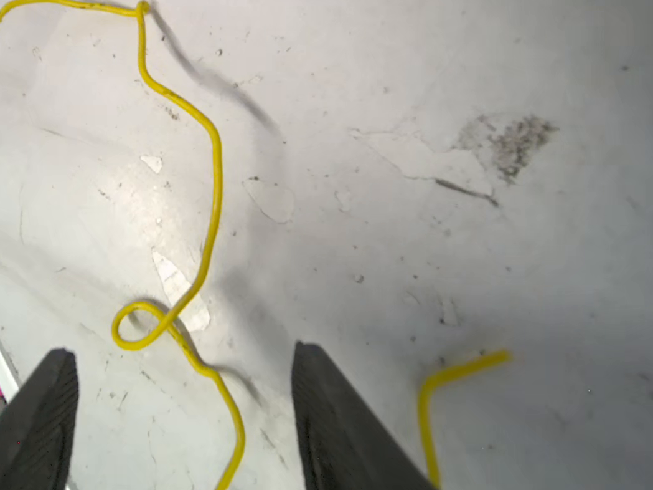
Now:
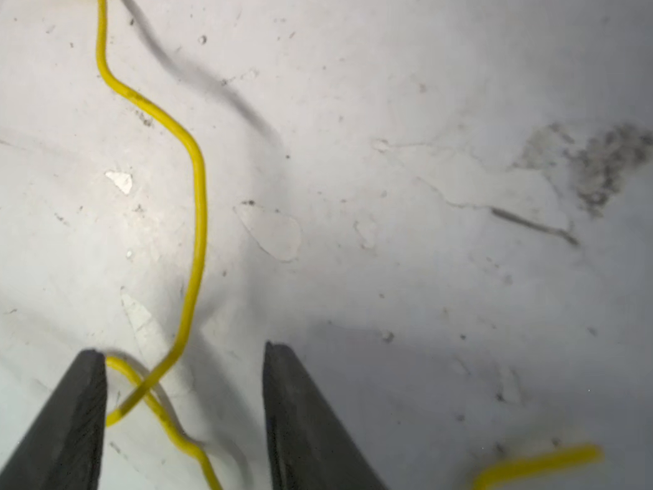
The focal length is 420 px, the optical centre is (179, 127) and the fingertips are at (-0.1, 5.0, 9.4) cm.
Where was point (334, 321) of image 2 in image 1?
[318, 268]
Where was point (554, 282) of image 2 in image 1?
[481, 233]
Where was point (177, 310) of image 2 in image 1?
[196, 264]
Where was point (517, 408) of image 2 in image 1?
[454, 328]
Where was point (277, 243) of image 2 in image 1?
[276, 209]
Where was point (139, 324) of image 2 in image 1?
[166, 276]
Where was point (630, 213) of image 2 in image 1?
[534, 181]
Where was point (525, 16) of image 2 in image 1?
[461, 37]
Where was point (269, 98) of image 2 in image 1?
[270, 97]
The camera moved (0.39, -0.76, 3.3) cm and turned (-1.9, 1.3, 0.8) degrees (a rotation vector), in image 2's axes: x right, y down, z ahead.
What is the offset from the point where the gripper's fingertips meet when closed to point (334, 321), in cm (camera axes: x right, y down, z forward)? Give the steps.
In image 1: (318, 268)
Lens distortion: small
Without the rotation = (318, 268) rotated by (1.9, -1.3, -0.8) degrees = (308, 250)
Parallax in y = 250 - 321 = -71 px
Pixels from centre = 250 - 127 = 123 px
Depth = (focal length · move down - pixels from centre · move ahead) / parallax = (420 · (-0.76) - 123 · 3.3) / (-71) = (-319.2 - 405.9) / (-71) = -725.1 / (-71) = 10.2 cm
Right of the camera ≈ 3.8 cm
Down from the camera ≈ 4.4 cm
From the fingertips = (right, down, depth) - fingertips = (3.8, 4.4, 10.2) - (-0.1, 5.0, 9.4) = (3.9, -0.6, 0.8) cm
Would closing now pinch that exact spot? maybe
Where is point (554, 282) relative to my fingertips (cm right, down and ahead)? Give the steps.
In image 1: (481, 233)
Lens distortion: small
Without the rotation = (481, 233) rotated by (1.9, -1.3, -0.8) degrees = (466, 213)
Parallax in x = 466 - 554 = -88 px
Pixels from centre = 466 - 179 = 287 px
Depth = (focal length · move right - pixels from centre · move ahead) / parallax = (420 · 0.39 - 287 · 3.3) / (-88) = (163.8 - 947.1) / (-88) = -783.3 / (-88) = 8.9 cm
Right of the camera ≈ 8.0 cm
Down from the camera ≈ 3.1 cm
From the fingertips = (right, down, depth) - fingertips = (8.0, 3.1, 8.9) - (-0.1, 5.0, 9.4) = (8.1, -1.9, -0.5) cm
Would closing now pinch that exact spot? no
